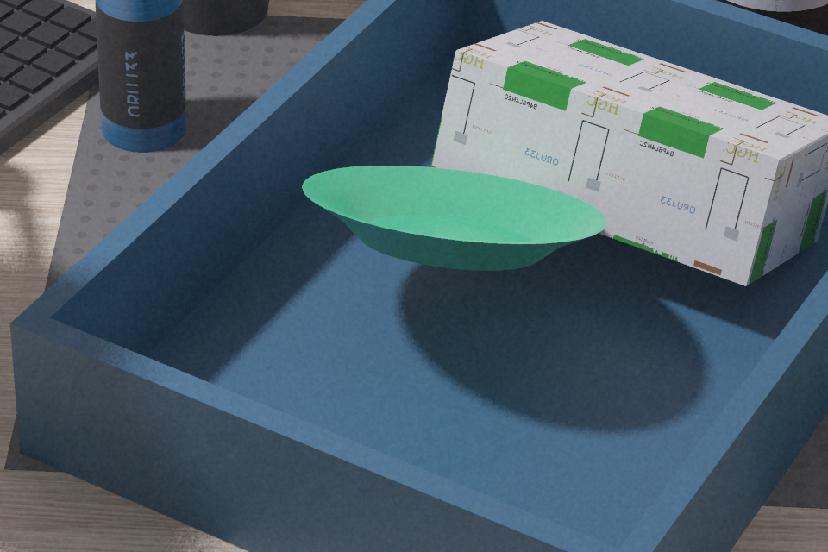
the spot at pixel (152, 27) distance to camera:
1.40 m
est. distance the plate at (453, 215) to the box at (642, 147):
0.10 m
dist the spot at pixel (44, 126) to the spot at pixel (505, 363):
0.30 m
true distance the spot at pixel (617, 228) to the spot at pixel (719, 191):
0.06 m
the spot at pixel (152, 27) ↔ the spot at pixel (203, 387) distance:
0.28 m
